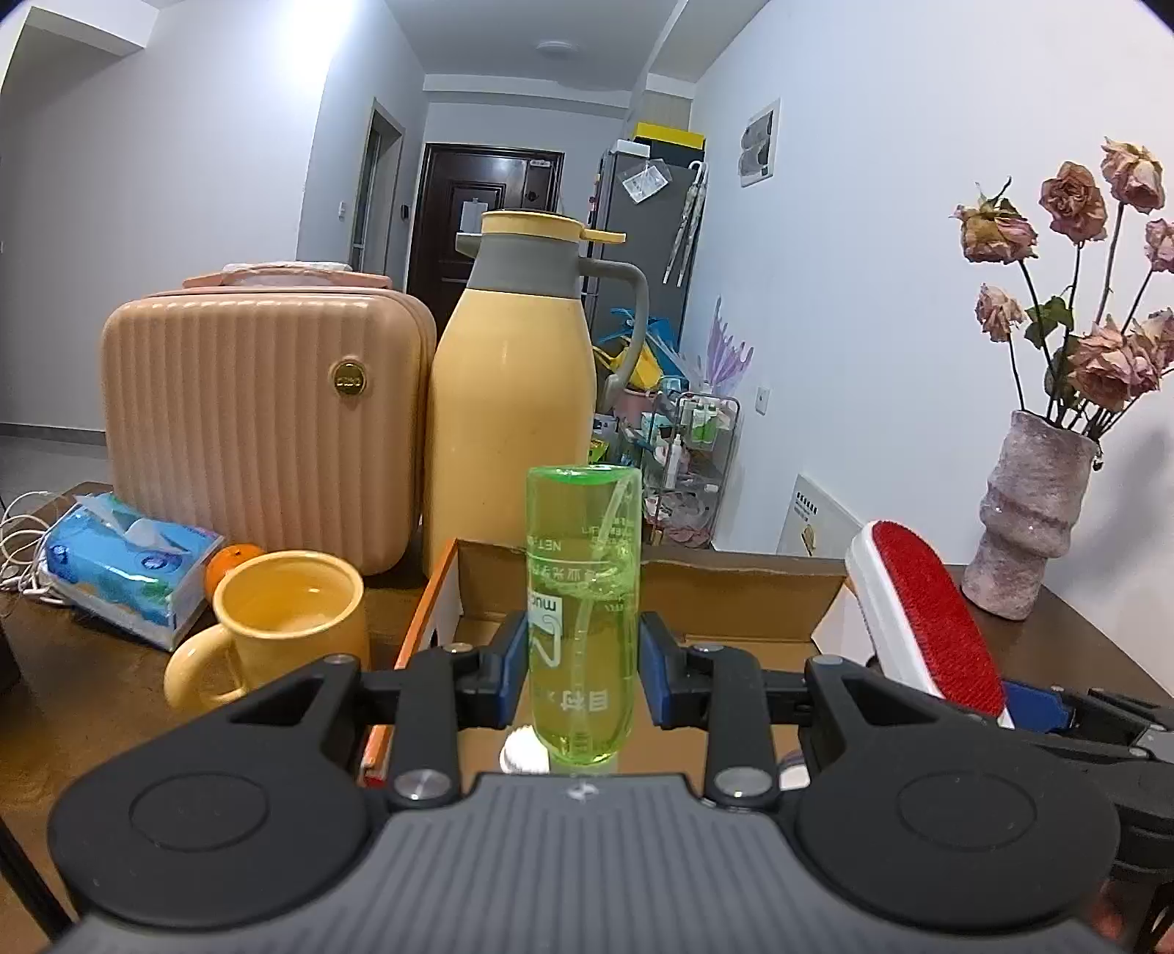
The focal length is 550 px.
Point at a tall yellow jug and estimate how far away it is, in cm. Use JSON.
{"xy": [514, 412], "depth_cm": 39.6}
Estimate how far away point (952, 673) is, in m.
0.17
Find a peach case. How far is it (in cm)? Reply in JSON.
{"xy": [257, 426], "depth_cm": 36.5}
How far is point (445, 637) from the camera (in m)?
0.36
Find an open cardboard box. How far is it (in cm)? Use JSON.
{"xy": [734, 580], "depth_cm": 41.5}
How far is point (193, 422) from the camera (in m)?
0.35
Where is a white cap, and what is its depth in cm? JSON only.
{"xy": [523, 753], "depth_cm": 27.5}
